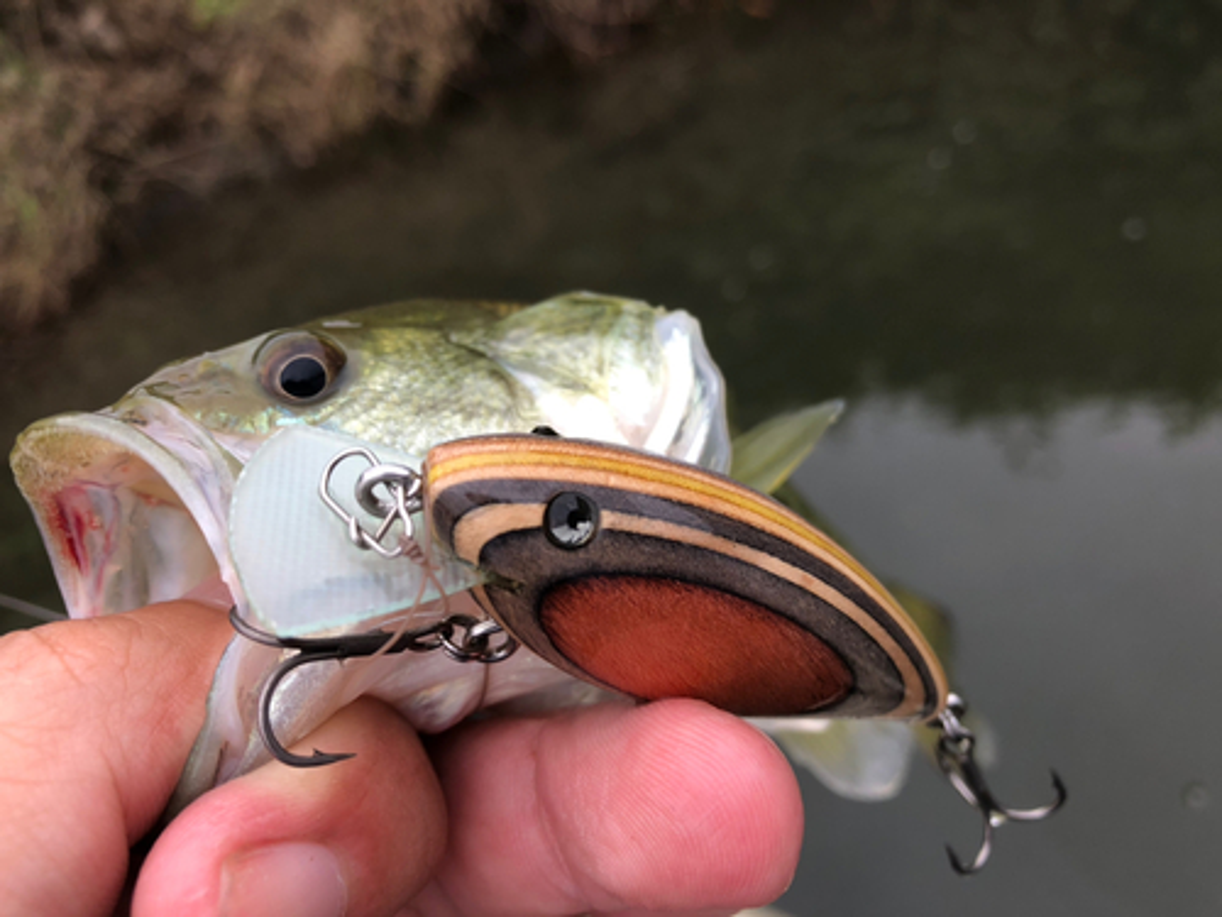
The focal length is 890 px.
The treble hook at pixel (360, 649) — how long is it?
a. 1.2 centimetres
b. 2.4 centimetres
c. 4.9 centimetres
b. 2.4 centimetres
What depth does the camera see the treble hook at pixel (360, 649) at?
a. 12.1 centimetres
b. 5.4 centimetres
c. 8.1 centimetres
c. 8.1 centimetres
